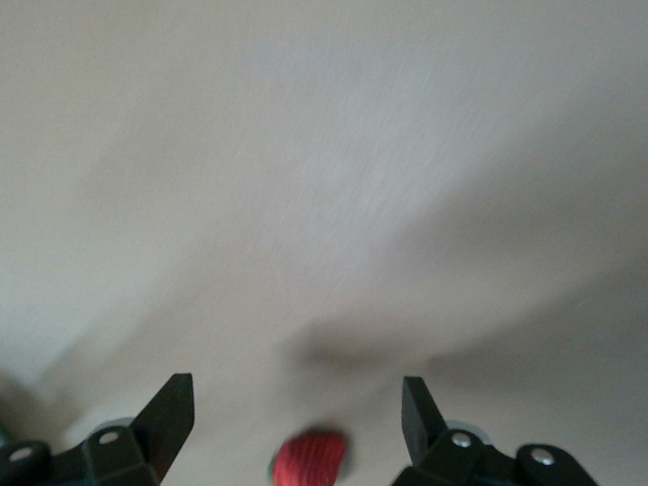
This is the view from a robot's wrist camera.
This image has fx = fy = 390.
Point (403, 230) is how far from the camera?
Point (403, 230) sits about 0.172 m away.
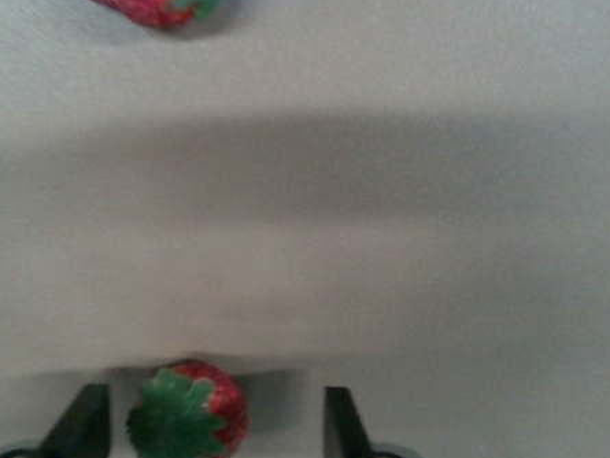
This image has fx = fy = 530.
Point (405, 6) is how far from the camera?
Point (405, 6) sits about 0.141 m away.
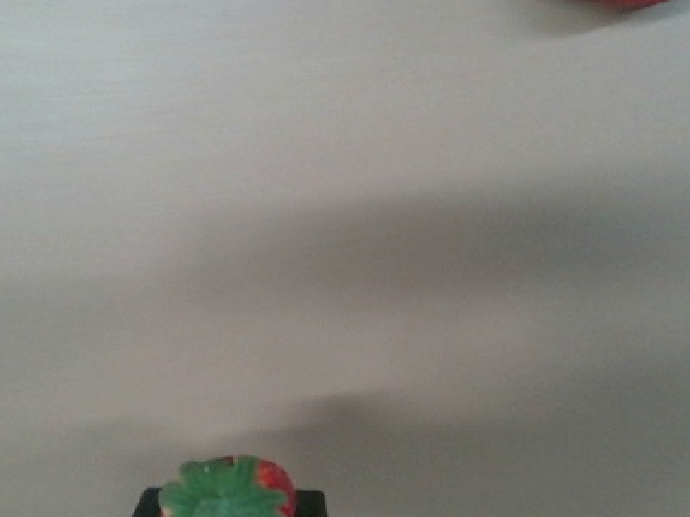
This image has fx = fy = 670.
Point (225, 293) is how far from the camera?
Point (225, 293) sits about 0.197 m away.
